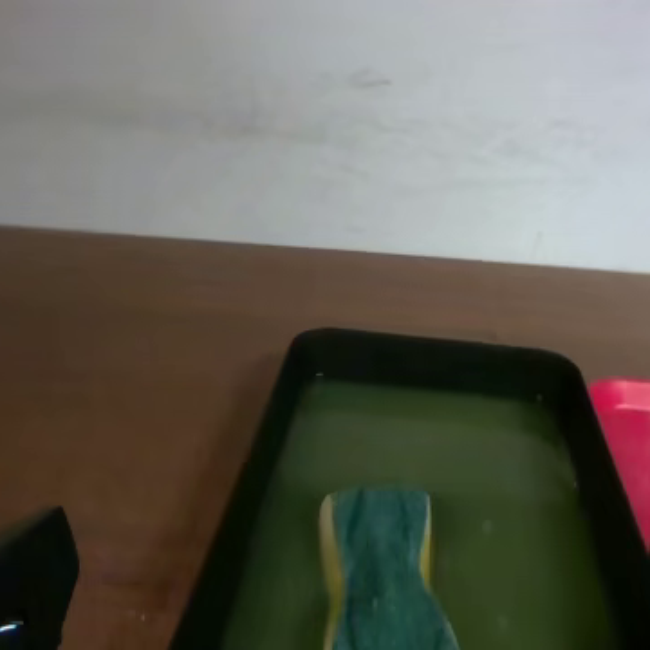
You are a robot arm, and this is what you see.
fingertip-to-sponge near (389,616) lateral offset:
Right by 9 mm
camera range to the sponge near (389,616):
233 mm
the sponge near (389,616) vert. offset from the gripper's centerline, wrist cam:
Down by 135 mm
